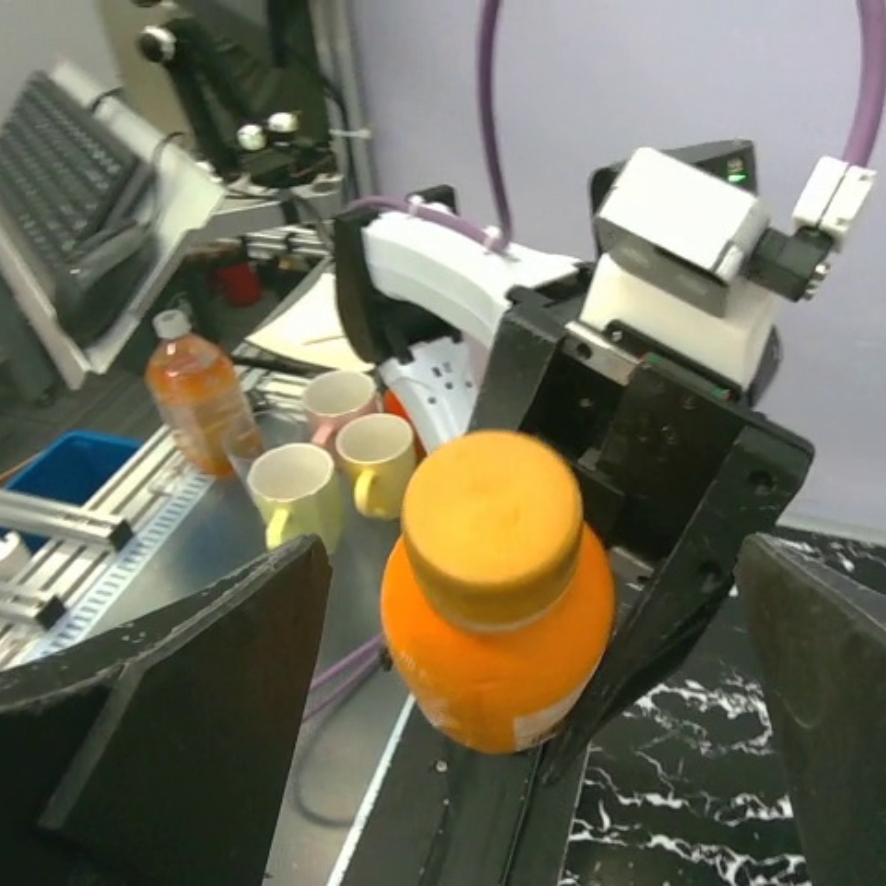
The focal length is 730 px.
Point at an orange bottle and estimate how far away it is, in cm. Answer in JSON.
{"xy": [497, 598], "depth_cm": 14.8}
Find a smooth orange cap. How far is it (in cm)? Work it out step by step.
Position in the image: (493, 502)
Edges: (492, 432), (492, 628)
Size in the image = 628 - 432 = 196 px
True size ~ 4.3 cm
Distance from the camera = focal length * true size / size in the image = 730 * 4.3 / 196 = 16.0 cm
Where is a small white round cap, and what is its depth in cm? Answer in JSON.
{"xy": [172, 323], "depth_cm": 77.5}
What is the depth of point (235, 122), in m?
1.26
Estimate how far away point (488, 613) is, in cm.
15.2
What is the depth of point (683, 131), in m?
0.65
